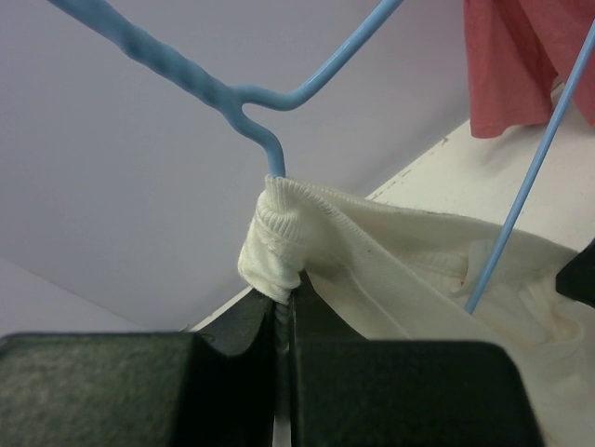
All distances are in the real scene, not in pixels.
[request] Between the spot at pixel (4, 143) and the spot at pixel (129, 319), how far is it?
[reply] The actual distance between the spot at pixel (129, 319) and the spot at pixel (4, 143) is close to 40.4 cm.
[request] At what distance from the camera does the spot at pixel (46, 57) appear?
[reply] The range from the camera to the spot at pixel (46, 57) is 46.2 cm.
[request] What's the z-distance of the spot at pixel (406, 363) from the camera?
[reply] From the lens, the spot at pixel (406, 363) is about 3.2 cm away.
